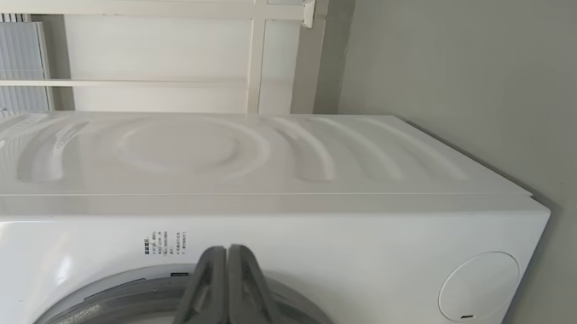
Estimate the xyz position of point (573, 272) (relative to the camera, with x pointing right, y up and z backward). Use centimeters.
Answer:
(31.6, -12.6, -51.6)

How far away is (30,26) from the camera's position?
92.7 cm

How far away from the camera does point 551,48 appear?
56.7 cm

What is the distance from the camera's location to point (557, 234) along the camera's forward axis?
0.538m

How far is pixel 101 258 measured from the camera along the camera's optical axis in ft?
1.274

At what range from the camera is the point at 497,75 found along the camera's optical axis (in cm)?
65.4

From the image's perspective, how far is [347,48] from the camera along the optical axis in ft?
3.834

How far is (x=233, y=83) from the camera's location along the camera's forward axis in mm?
1131

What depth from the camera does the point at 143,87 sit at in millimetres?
1060

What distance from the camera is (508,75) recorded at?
2.086 ft

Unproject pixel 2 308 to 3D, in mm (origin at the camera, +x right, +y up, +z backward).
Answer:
(-292, -151, -377)
